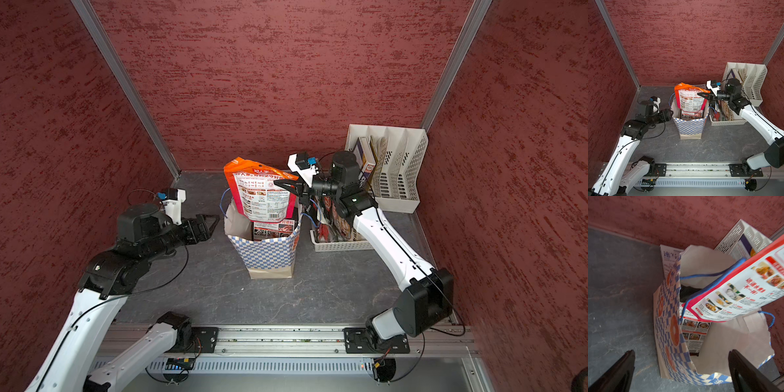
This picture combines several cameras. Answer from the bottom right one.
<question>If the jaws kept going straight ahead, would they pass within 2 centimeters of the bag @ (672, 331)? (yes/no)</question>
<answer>No</answer>
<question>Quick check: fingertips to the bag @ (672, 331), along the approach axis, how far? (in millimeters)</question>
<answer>Looks like 77 millimeters.</answer>
